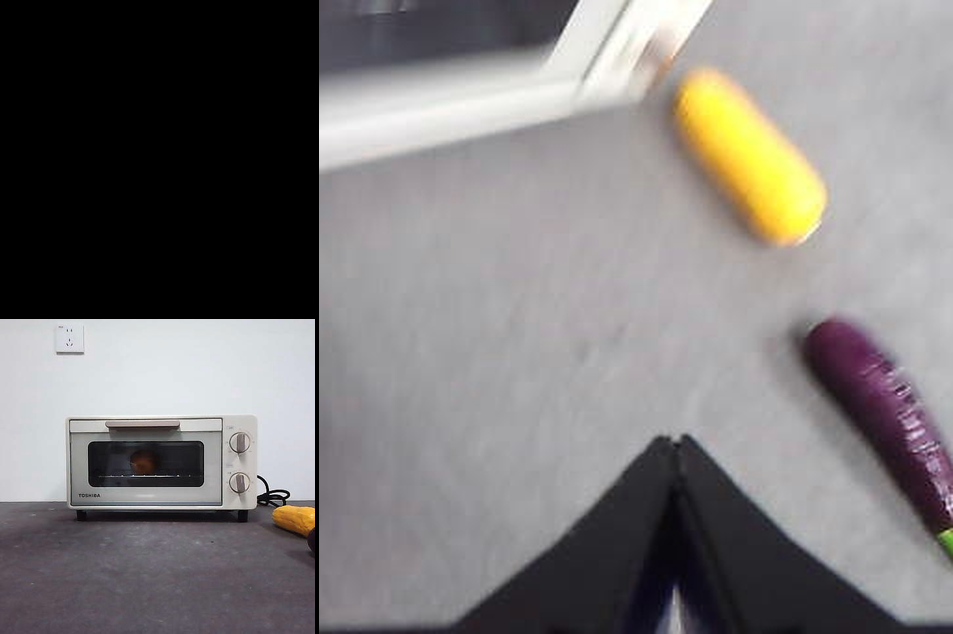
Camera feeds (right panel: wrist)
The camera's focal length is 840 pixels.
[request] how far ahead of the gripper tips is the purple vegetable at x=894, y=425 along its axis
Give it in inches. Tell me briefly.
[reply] 13.6 in ahead.
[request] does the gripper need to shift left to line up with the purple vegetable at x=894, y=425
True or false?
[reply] false
